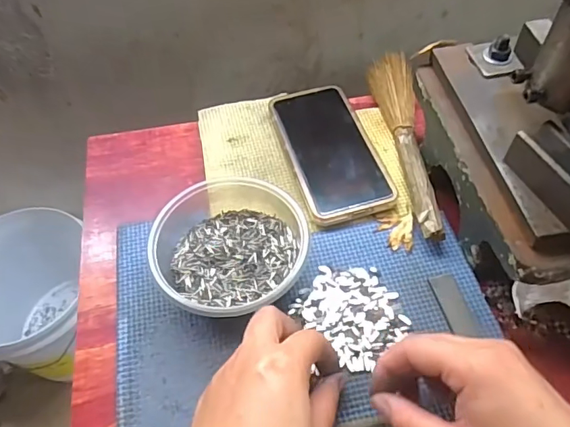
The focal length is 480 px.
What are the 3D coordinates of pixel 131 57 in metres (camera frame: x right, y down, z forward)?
(-0.205, -0.209, 0.648)

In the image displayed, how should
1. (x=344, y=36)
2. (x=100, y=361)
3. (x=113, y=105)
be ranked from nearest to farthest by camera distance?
(x=100, y=361) → (x=344, y=36) → (x=113, y=105)

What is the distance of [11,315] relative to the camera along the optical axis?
95.5cm

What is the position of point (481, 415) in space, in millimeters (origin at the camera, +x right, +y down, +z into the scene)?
(97, 99, 238)

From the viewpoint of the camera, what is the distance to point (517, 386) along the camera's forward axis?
23.6 cm

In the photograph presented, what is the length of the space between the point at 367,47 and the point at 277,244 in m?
0.378

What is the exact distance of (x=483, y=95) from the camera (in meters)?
0.383

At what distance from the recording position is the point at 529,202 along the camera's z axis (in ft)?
1.053

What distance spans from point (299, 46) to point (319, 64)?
4.1 centimetres

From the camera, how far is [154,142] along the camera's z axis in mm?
489

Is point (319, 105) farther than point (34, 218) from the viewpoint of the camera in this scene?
No

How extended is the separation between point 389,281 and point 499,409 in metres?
0.148

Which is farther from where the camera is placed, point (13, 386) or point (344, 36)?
point (13, 386)

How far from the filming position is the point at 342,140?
448 millimetres

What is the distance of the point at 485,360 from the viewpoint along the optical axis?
0.244m

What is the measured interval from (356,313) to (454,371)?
0.113 meters

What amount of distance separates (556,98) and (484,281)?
0.146 m

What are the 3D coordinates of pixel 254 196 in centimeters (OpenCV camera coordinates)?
(-2.5, -1.3, 39.1)

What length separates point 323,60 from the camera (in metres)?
0.654

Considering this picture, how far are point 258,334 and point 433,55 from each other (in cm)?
28.4

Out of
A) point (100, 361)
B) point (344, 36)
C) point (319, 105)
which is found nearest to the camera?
point (100, 361)

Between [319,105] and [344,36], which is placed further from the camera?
[344,36]

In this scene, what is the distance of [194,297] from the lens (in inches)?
13.64
